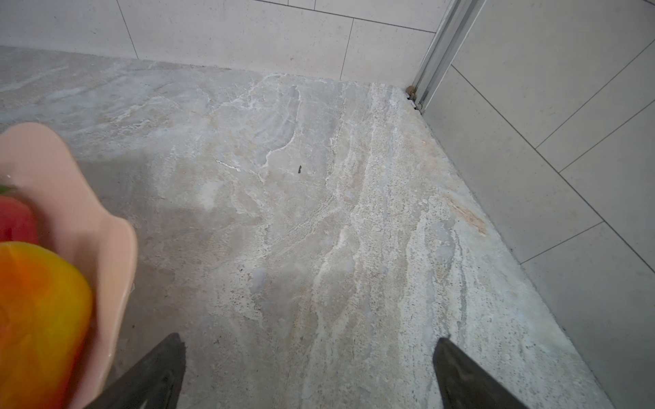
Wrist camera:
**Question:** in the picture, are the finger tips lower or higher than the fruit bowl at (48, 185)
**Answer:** The finger tips are lower in the picture.

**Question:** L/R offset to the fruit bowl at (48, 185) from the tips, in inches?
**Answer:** It's 5.8 in left.

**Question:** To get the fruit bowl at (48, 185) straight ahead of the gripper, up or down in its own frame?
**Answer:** Move up.

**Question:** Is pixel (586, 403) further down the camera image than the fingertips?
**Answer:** Yes.

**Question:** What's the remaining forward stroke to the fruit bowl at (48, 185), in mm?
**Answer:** 59 mm from the fingertips.

